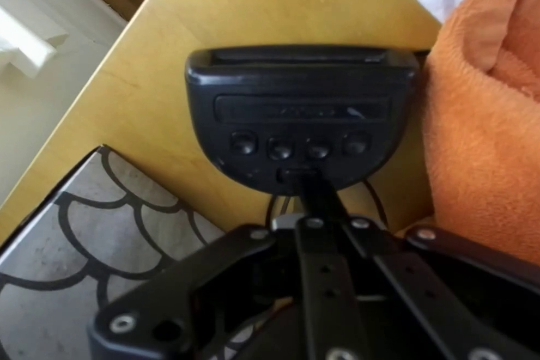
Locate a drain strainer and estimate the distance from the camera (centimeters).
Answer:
I can't tell, because I don't see any drain strainer.
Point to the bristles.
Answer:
I'd need a view that shows the bristles, and this one doesn't.
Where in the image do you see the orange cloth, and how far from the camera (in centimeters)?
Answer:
[503, 147], 15cm
